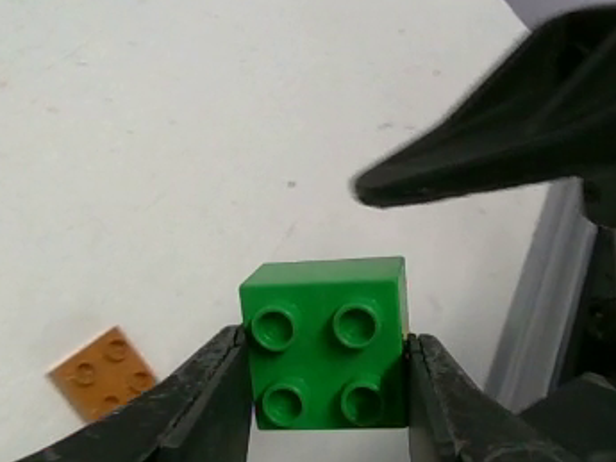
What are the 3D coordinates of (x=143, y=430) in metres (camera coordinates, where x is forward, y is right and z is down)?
(0.090, -0.021, 0.026)

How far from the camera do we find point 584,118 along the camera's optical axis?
0.449 ft

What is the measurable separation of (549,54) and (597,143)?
4.8 cm

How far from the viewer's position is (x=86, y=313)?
29.3 centimetres

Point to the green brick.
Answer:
[327, 343]

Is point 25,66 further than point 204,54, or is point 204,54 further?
point 204,54

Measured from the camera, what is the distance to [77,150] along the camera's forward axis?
318 mm

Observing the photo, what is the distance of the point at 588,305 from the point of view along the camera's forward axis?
49.5cm

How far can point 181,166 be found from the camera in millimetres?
347

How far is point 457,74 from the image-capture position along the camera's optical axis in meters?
0.521

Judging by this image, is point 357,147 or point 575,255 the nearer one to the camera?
point 357,147

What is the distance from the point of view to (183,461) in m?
0.085

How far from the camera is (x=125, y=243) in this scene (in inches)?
12.40

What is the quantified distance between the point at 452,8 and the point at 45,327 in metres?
0.403

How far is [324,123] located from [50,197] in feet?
0.559

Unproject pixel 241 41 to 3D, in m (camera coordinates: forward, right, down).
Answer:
(0.400, -0.036, -0.105)

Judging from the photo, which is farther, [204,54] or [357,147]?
[357,147]

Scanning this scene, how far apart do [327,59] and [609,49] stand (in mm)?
293
